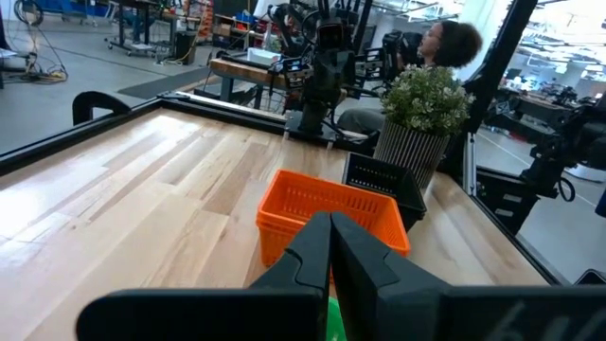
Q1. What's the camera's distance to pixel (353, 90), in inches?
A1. 23.4 inches

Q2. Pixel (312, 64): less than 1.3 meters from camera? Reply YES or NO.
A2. YES

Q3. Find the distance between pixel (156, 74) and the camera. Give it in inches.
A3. 165.4 inches

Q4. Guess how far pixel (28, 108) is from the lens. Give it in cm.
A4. 253.6 centimeters

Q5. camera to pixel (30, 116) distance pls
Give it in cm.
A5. 240.9 centimeters

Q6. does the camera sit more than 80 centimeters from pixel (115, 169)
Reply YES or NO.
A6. NO

